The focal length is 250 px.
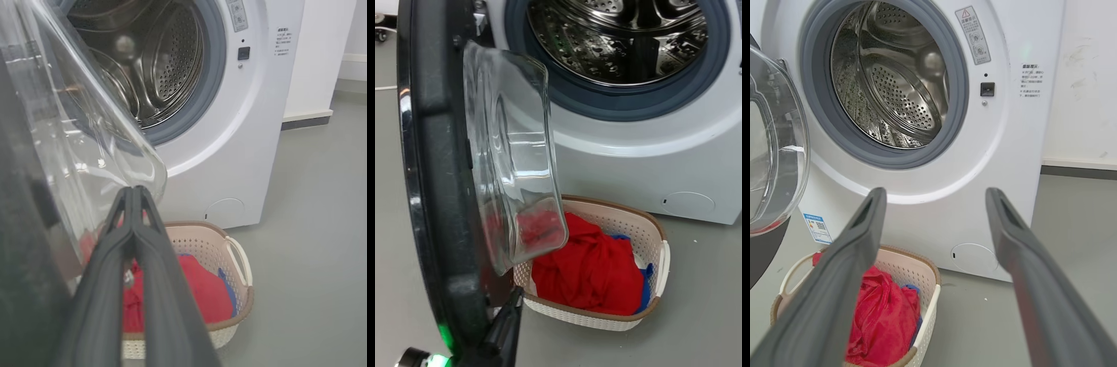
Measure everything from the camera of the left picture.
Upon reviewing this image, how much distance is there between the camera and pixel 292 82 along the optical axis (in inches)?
45.88

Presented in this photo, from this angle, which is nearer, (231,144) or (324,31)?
(231,144)

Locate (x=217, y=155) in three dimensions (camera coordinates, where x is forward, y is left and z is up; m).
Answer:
(0.577, -0.073, 0.064)

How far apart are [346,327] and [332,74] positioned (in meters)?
1.06

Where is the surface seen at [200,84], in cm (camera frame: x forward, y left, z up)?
(51.6, -3.4, 20.2)

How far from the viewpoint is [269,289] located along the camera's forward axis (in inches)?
24.51

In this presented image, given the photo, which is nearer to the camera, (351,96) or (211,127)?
(211,127)

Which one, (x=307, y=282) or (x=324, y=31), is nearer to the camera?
(x=307, y=282)

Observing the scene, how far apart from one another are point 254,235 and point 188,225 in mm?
259

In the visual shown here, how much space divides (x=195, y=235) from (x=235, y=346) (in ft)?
0.75

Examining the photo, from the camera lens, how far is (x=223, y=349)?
503 mm

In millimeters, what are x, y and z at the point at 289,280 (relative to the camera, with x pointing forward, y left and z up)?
(642, -250, -232)

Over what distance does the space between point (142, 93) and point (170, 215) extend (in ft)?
1.47

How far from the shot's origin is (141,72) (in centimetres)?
80.3

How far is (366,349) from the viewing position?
0.52 meters

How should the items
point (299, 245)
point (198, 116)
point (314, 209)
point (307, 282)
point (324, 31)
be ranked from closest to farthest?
point (198, 116), point (307, 282), point (299, 245), point (314, 209), point (324, 31)

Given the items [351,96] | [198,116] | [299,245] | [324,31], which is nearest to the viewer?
[198,116]

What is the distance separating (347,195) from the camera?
0.90m

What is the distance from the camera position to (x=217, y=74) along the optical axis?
19.46 inches

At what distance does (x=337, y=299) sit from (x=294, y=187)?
41.4 centimetres

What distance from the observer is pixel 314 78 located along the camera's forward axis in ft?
3.88

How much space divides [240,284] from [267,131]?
1.064ft

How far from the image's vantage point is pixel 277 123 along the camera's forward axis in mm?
566
